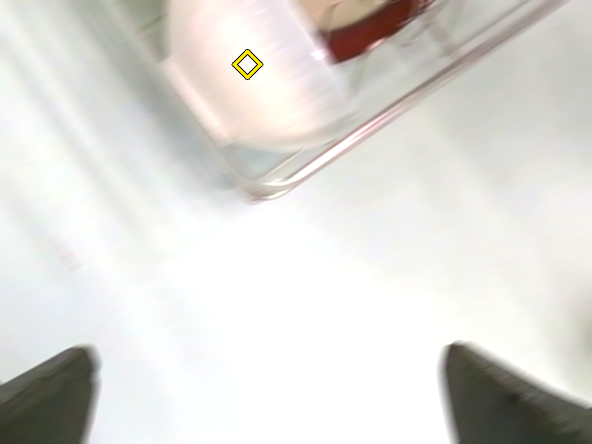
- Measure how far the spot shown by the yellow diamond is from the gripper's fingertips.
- The fingertips are 16.3 centimeters from the spot shown by the yellow diamond.
